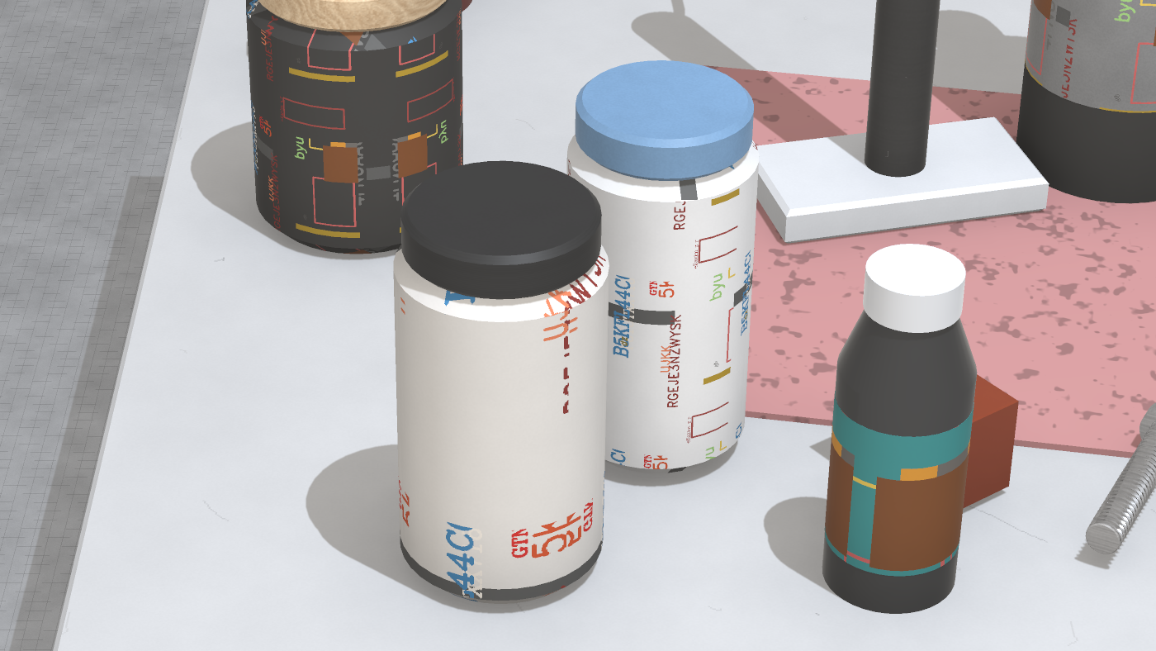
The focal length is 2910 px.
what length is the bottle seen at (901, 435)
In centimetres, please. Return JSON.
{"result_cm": 12.0}

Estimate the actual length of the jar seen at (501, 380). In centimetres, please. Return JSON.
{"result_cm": 13.8}

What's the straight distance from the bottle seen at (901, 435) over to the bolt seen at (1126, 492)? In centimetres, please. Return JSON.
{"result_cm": 10.5}

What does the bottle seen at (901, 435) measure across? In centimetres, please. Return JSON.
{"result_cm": 4.2}

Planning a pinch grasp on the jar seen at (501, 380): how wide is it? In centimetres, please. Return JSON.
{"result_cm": 6.4}

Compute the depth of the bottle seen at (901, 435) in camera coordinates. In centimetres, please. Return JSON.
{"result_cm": 88.2}

